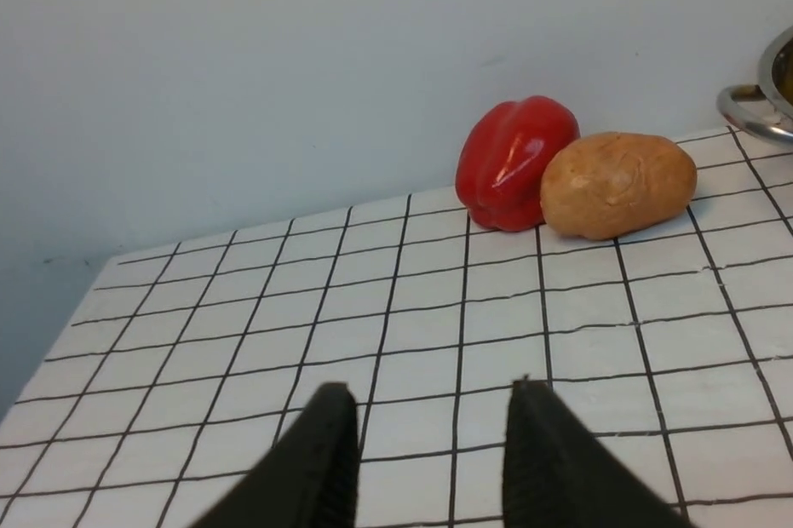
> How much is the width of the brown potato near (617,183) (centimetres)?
Approx. 6.1 centimetres.
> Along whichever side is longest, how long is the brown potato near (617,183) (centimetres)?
Approx. 9.1 centimetres.
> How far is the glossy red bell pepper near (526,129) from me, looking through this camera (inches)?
Approx. 19.1 inches.
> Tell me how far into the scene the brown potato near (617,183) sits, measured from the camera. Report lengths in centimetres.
Approx. 44.2 centimetres.
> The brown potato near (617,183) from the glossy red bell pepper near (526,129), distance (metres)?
Approx. 0.073 metres.
